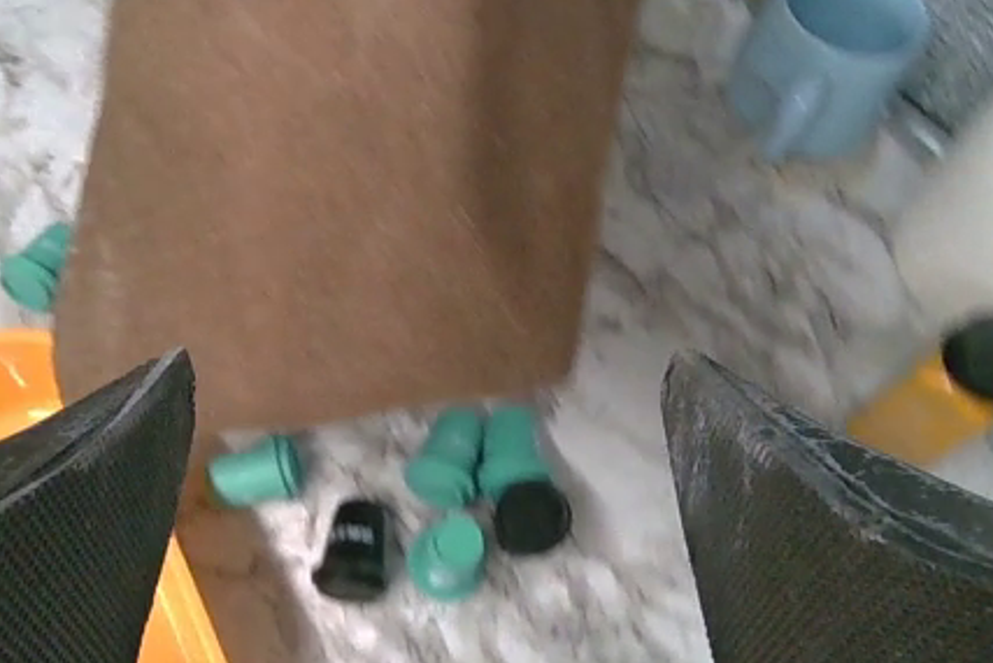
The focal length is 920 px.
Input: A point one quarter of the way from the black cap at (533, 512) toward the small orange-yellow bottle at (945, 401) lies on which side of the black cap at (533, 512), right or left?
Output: Right
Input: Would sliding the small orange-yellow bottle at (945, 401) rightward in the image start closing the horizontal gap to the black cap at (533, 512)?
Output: No
